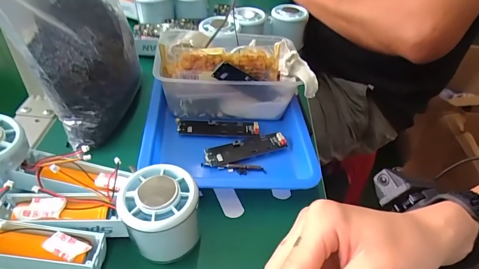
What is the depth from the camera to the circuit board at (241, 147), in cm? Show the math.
Opposite edges: (204, 160), (284, 137)
True size across the view ~ 9.0 cm
Apparent size = sqrt((284 - 204)**2 + (160 - 137)**2) = 83 px
Focal length ~ 320 px
Depth = focal length * true size / apparent size = 320 * 9.0 / 83 = 34.7 cm
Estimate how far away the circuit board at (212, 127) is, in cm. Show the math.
Opposite edges: (177, 126), (259, 130)
True size across the view ~ 9.4 cm
Apparent size = sqrt((259 - 177)**2 + (130 - 126)**2) = 82 px
Depth = focal length * true size / apparent size = 320 * 9.4 / 82 = 36.7 cm
